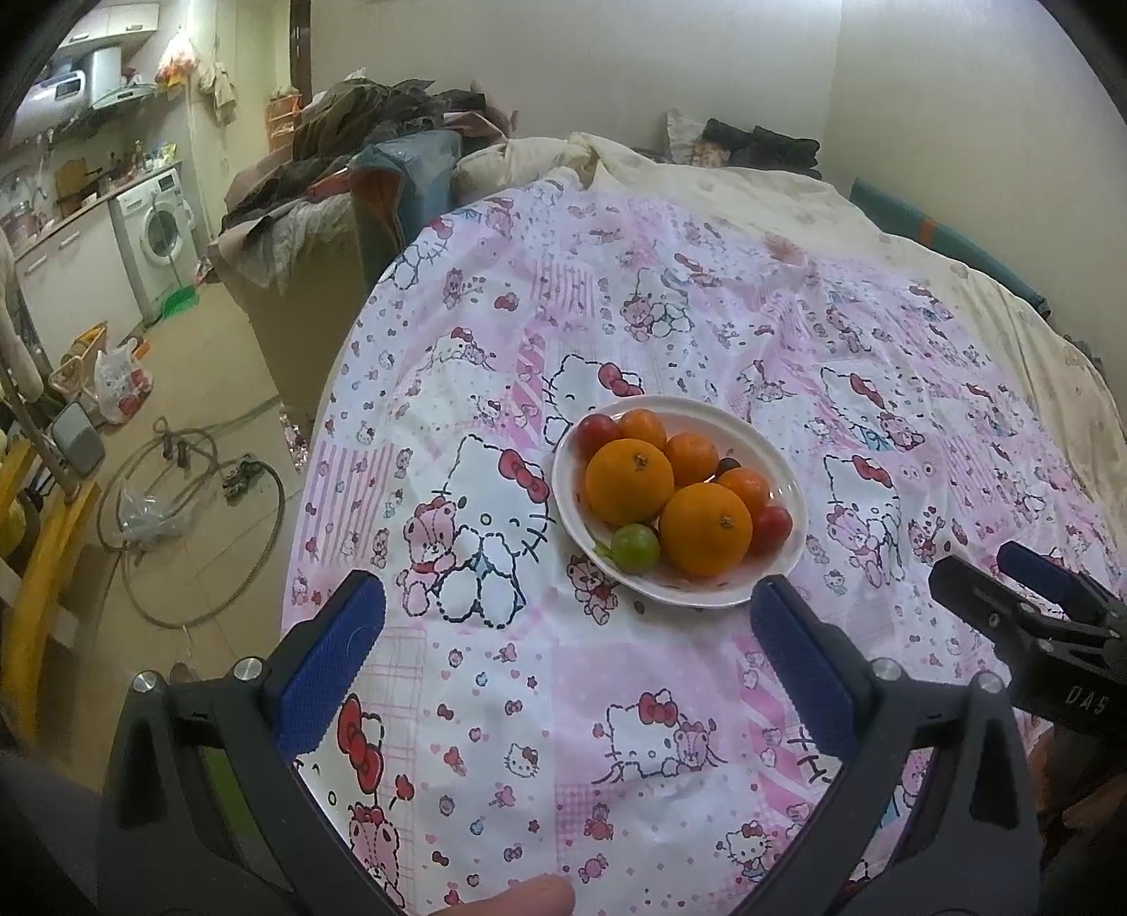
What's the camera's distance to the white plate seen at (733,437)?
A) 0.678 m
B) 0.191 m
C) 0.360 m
C) 0.360 m
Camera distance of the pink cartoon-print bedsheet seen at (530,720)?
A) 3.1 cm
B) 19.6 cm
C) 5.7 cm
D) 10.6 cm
B) 19.6 cm
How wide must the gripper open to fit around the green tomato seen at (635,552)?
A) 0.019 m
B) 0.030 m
B) 0.030 m
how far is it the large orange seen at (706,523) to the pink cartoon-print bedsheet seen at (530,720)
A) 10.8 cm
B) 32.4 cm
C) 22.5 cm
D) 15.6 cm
D) 15.6 cm
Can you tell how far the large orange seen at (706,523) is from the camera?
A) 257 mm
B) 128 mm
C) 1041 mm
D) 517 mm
A) 257 mm
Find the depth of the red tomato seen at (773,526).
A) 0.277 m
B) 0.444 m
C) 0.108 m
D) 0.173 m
A) 0.277 m
